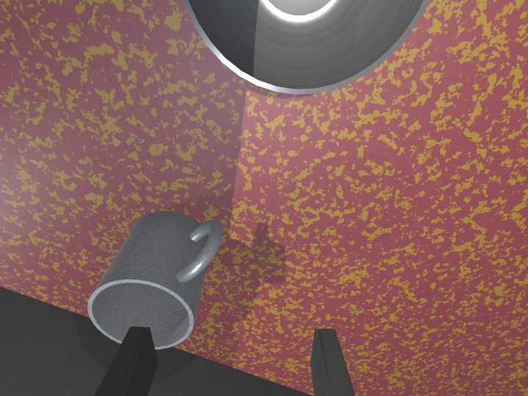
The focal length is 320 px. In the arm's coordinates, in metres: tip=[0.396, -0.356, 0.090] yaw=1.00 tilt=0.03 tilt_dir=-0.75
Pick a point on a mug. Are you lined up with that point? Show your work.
Mug: pixel (160, 268)
Spot straight below the gripper: (253, 153)
Error right in the image ≈ -0.063 m
Error up in the image ≈ -0.059 m
Image right, in the arm's axes = (cos(yaw), sin(yaw)) = (cos(1.00), sin(1.00)) = (0.540, 0.841)
Image up, in the arm's axes = (-sin(yaw), cos(yaw)) = (-0.841, 0.540)
Move = error right · image right + error up · image up = -0.063 · (0.540, 0.841) + (-0.059) · (-0.841, 0.540) = (0.016, -0.085) m
Goal = tip + move = (0.396, -0.356) + (0.016, -0.085) = (0.412, -0.441) m
Distance to move = √(0.016² + (-0.085)²) = 0.086 m
Lined up (within 0.02 m)? 0.086 ≥ 0.02, so no
